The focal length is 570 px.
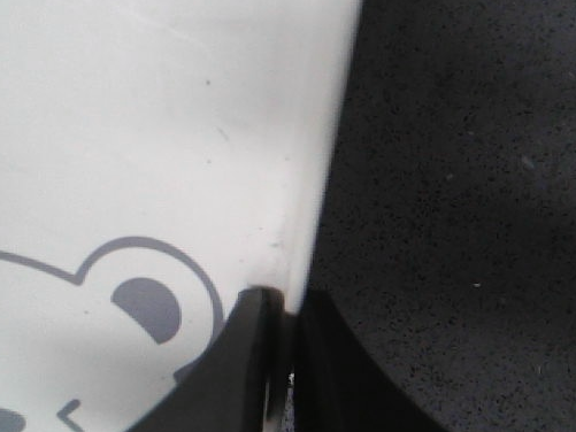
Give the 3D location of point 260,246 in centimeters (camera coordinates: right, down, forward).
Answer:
(-0.6, 0.7, 13.1)

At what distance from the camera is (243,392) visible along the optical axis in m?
0.08

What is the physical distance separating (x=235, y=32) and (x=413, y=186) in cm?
18.8

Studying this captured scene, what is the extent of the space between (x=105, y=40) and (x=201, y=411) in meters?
0.09

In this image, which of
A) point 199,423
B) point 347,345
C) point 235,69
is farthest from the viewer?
point 235,69

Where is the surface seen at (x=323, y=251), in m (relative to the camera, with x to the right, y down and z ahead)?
(0.018, 0.018, 0.295)

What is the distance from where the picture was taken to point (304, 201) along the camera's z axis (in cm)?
12.7

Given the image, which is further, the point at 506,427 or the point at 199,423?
the point at 506,427

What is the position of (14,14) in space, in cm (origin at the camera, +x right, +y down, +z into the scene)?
(-6.0, -4.4, 12.2)

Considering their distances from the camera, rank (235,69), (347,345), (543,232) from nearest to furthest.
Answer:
(347,345), (235,69), (543,232)

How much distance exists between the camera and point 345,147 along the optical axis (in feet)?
0.96

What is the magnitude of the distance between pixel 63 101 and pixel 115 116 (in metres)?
0.01

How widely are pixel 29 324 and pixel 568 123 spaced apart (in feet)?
0.83

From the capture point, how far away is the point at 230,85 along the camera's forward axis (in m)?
0.12

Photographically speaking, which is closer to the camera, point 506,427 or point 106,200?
point 106,200

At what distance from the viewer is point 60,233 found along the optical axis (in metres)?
0.14

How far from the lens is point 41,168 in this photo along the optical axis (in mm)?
137

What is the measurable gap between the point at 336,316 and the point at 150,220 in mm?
55

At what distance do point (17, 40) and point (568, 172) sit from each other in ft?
0.82

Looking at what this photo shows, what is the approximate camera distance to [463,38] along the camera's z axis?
11.20 inches

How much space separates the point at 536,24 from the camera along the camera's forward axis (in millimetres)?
280

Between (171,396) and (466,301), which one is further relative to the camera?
(466,301)

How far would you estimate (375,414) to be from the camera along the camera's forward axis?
0.07 meters
